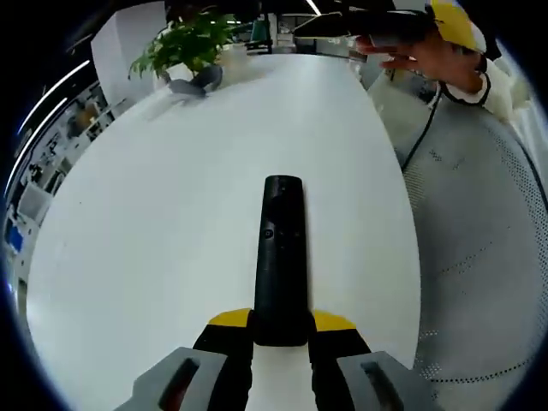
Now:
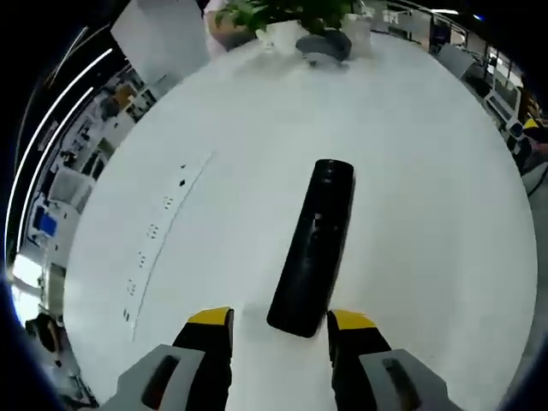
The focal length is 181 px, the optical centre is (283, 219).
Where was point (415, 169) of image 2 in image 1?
[176, 170]
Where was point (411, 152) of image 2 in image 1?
[184, 157]
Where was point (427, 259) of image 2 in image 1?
[147, 235]
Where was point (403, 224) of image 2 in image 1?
[142, 212]
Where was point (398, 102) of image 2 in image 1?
[218, 115]
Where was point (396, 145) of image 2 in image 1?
[176, 155]
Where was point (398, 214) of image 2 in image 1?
[143, 205]
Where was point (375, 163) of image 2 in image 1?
[151, 174]
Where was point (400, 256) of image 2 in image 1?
[132, 233]
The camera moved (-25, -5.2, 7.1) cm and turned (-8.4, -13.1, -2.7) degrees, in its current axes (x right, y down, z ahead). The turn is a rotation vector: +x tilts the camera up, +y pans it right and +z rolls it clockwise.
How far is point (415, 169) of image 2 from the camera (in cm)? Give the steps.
Match in image 1: (176, 170)
Lens distortion: too large to triangulate
Estimated depth: about 16.4 cm
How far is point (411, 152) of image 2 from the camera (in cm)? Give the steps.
Match in image 1: (184, 157)
Lens distortion: too large to triangulate
Estimated depth: about 17.3 cm
